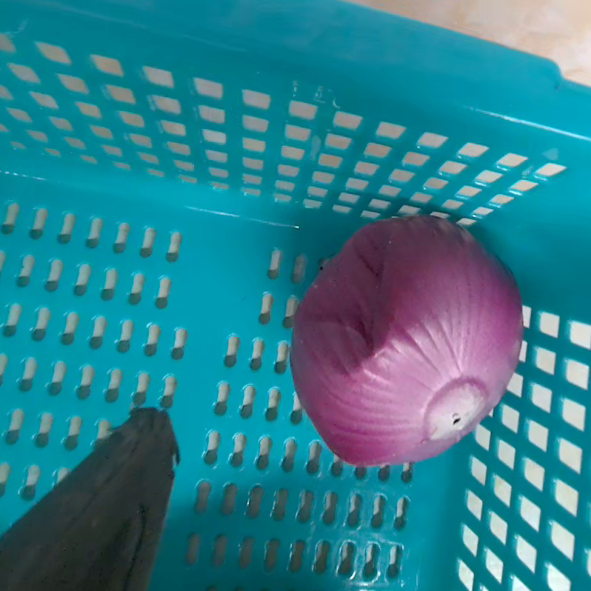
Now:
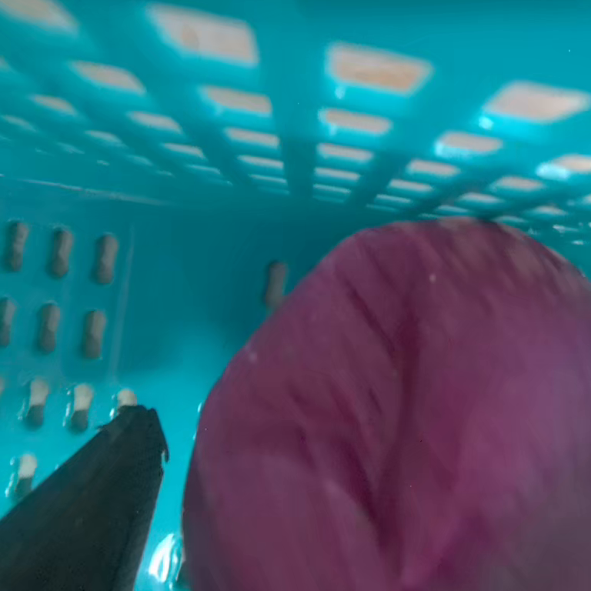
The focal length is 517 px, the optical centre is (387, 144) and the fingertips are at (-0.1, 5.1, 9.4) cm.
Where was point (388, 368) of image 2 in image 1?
[373, 282]
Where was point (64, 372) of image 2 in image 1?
[144, 316]
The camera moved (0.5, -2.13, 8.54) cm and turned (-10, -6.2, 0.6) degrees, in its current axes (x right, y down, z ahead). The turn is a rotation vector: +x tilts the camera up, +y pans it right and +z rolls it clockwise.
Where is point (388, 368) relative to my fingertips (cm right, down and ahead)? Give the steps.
Match in image 1: (373, 282)
Lens distortion: small
Without the rotation = (373, 282) rotated by (10, 6.2, -0.6) degrees = (430, 189)
Disparity in y = 189 − 368 = -179 px
Pixels from centre = 189 − 144 = 45 px
Depth = (focal length × move down − pixels from centre × move ahead) ÷ disparity = (517 × (-2.13) − 45 × 8.54) ÷ (-179) = (-1101.21 − 384.3) ÷ (-179) = -1485.51 ÷ (-179) = 8.3 cm
Right of the camera ≈ 0.0 cm
Down from the camera ≈ 3.4 cm
Offset = (right, down, depth) − fingertips = (0.0, 3.4, 8.3) − (-0.1, 5.1, 9.4) = (0.1, -1.7, -1.1) cm
Is that point where the fingertips would close? no
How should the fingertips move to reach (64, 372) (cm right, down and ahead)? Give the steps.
Match in image 1: (144, 316)
Lens distortion: small
Without the rotation = (144, 316) rotated by (10, 6.2, -0.6) degrees = (219, 217)
Disparity in x = 219 − 64 = 155 px
Pixels from centre = 219 − 387 = -168 px
Depth = (focal length × move right − pixels from centre × move ahead) ÷ disparity = (517 × 0.5 − (-168) × 8.54) ÷ 155 = (258.5 − (-1434.72)) ÷ 155 = 1693.22 ÷ 155 = 10.9 cm
Right of the camera ≈ -6.9 cm
Down from the camera ≈ 4.5 cm
Offset = (right, down, depth) − fingertips = (-6.9, 4.5, 10.9) − (-0.1, 5.1, 9.4) = (-6.8, -0.6, 1.5) cm
Is that point where the fingertips would close? no
